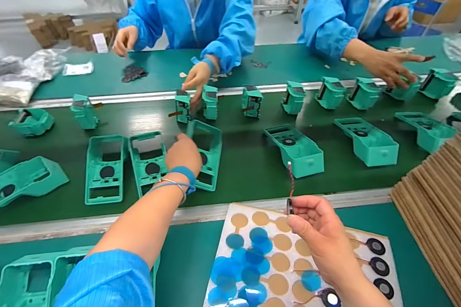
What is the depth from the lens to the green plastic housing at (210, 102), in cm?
67.4
